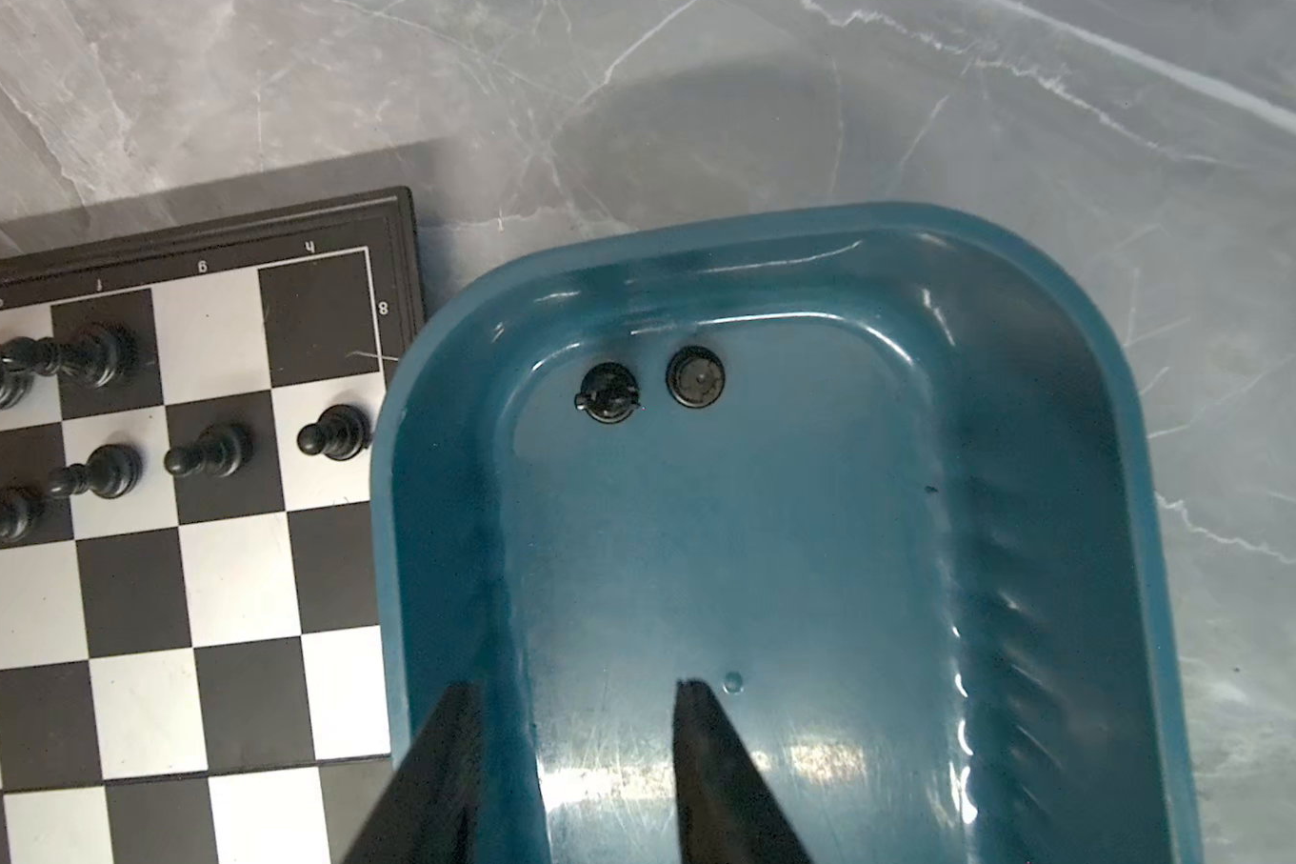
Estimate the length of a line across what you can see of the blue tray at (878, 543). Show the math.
Real size: about 16.3 cm
Edges: (383, 629), (1161, 560)
Apparent size = sqrt((1161 - 383)^2 + (629 - 560)^2) = 781 px
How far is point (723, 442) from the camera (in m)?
0.20
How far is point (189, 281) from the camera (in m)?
0.20
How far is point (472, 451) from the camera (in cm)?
19.2
